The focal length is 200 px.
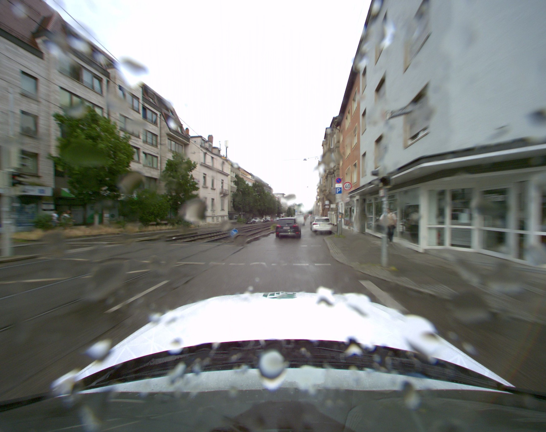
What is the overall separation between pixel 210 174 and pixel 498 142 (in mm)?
38972

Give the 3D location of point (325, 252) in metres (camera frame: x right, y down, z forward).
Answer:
(2.05, 1.56, 8.57)

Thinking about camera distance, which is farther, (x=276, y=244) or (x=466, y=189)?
(x=276, y=244)

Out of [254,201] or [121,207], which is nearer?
[121,207]

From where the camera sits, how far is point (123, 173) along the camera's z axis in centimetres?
1758

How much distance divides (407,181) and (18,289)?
12105mm

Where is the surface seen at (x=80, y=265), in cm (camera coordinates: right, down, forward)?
(-663, 170, 691)

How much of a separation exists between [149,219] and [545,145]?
85.9 ft

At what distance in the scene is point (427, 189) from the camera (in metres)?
7.08

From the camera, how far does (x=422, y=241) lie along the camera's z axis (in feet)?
23.4

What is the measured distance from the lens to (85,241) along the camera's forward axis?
15.7 meters

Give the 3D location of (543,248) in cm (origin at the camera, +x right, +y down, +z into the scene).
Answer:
(610, 75, 467)

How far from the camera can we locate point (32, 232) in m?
17.1

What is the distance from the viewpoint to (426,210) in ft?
23.9

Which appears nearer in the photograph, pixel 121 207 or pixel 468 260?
pixel 468 260

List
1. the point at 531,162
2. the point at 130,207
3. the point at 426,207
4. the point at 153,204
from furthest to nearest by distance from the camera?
the point at 153,204, the point at 130,207, the point at 426,207, the point at 531,162

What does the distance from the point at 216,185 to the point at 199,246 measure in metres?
32.9

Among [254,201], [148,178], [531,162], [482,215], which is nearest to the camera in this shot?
[531,162]

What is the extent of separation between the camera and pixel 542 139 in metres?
4.03

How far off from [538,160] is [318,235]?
39.9 ft

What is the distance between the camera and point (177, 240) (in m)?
15.1

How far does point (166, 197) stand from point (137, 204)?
15.4 feet

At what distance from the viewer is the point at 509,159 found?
4.91m
